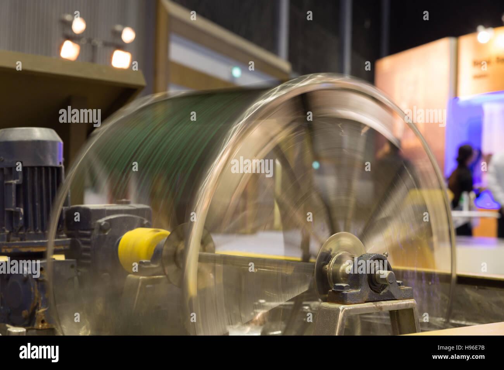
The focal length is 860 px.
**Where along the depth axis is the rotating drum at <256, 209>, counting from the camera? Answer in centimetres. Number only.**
311

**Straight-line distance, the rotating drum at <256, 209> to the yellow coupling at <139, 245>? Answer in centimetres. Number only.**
46

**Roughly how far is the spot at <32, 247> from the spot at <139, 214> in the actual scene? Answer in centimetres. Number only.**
48

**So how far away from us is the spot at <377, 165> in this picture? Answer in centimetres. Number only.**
334

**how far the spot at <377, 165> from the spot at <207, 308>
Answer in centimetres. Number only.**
103

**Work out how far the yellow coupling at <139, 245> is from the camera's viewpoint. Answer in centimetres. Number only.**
291

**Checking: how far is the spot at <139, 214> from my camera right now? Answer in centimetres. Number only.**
296

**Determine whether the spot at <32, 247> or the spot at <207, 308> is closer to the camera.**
spot at <207, 308>

